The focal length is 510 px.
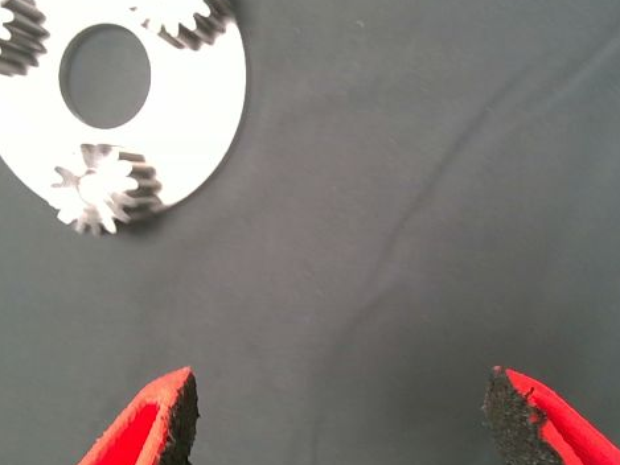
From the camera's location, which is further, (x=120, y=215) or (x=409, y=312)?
(x=409, y=312)

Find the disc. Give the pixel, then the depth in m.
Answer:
[208,90], 0.243 m

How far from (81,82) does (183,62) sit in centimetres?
5.4

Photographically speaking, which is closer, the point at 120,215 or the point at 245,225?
the point at 120,215

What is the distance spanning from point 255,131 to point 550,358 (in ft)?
0.585

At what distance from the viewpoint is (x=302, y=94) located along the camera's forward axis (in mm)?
244

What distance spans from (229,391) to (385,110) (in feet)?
0.524

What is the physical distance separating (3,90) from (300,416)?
0.220m

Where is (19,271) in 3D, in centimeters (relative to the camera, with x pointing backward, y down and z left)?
(-26.5, 2.1, 15.5)

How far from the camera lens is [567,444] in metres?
0.074

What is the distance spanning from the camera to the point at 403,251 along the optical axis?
0.246 m

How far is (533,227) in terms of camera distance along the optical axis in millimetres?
239

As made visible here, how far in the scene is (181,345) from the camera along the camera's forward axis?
25.9 centimetres

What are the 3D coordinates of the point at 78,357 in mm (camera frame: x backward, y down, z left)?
(-265, 67, 124)

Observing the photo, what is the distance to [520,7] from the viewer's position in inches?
9.18

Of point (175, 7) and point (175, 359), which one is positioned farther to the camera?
point (175, 359)

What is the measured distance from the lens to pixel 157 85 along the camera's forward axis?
0.243 metres

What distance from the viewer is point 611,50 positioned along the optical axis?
0.231m
